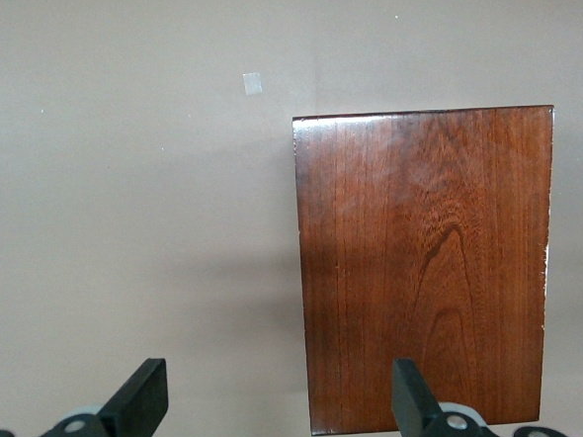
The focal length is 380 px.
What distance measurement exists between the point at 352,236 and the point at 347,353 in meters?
0.12

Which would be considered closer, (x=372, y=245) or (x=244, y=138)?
(x=372, y=245)

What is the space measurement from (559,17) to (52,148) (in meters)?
0.78

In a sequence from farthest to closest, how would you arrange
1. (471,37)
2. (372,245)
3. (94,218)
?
(94,218), (471,37), (372,245)

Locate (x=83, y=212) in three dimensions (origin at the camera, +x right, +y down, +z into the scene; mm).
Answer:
(-320, -10, 596)

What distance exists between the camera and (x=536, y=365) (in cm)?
39.9

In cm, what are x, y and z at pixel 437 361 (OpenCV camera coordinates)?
(15.5, 15.2, 39.9)

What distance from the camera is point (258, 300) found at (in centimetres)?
61.0

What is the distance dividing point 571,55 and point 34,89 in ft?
2.61

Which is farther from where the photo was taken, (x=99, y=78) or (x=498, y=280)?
(x=99, y=78)

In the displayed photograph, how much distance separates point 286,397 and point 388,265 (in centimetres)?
36.8

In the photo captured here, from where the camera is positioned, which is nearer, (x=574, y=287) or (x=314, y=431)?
(x=314, y=431)

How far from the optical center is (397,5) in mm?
549

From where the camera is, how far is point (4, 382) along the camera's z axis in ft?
2.08

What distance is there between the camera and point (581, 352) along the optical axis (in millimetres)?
617

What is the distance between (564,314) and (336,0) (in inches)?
24.10

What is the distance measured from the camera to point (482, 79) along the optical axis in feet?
1.84

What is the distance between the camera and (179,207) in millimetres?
593

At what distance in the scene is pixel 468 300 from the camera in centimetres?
39.0

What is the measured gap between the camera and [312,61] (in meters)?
0.56

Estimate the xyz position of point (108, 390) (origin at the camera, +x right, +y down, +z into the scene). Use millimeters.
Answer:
(-303, 284, 633)

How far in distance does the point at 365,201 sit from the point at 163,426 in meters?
0.54

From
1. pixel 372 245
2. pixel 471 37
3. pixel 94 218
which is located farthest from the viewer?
pixel 94 218
